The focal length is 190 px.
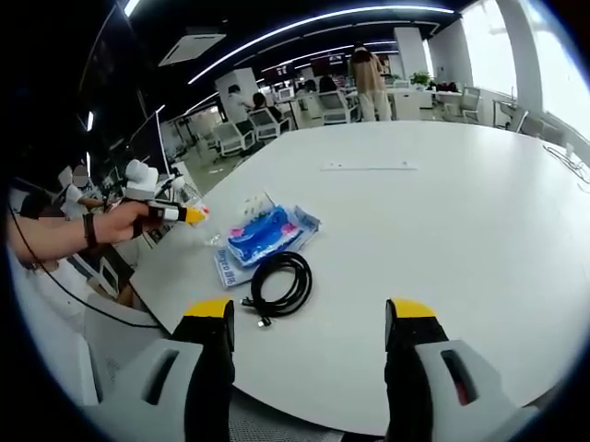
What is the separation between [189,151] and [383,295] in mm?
5747

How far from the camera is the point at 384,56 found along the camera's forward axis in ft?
12.31

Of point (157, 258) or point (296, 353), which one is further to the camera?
point (157, 258)

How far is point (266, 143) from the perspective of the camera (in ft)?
10.23

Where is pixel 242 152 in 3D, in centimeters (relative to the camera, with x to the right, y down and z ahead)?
(-105.8, -106.5, 311.6)

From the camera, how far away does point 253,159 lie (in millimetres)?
880

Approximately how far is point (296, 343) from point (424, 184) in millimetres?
422

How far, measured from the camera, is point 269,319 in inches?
9.64

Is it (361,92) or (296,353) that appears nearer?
(296,353)

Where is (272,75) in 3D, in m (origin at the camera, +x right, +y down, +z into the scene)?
(-0.602, -2.597, 2.944)

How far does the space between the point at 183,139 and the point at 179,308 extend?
5960mm

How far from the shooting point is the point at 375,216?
35.9 cm

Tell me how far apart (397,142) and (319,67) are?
2.95m

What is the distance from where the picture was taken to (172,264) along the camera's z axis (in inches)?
15.79

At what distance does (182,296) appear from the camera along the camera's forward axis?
31.0 cm

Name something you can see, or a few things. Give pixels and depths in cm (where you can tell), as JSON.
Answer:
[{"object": "table", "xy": [442, 212], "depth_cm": 31.2}, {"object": "blue packet", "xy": [263, 234], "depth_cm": 36.6}, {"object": "standing person", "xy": [370, 81], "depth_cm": 195.9}, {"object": "coiled black cable", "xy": [281, 284]}]

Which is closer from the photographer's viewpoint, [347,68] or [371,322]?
[371,322]

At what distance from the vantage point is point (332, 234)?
35.5cm
